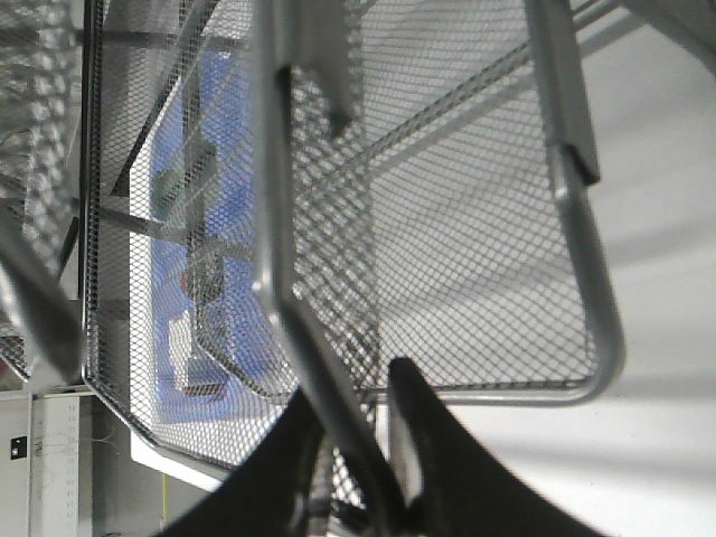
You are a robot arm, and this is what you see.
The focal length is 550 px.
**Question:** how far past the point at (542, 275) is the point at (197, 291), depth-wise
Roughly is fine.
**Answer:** 79 mm.

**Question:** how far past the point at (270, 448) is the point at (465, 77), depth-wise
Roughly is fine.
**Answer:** 147 mm.

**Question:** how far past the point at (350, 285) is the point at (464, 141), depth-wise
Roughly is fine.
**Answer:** 115 mm.

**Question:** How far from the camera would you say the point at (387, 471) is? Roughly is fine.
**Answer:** 82 mm.

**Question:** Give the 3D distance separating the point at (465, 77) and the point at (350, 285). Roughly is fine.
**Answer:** 147 mm.

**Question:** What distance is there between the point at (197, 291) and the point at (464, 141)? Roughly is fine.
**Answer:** 153 mm.

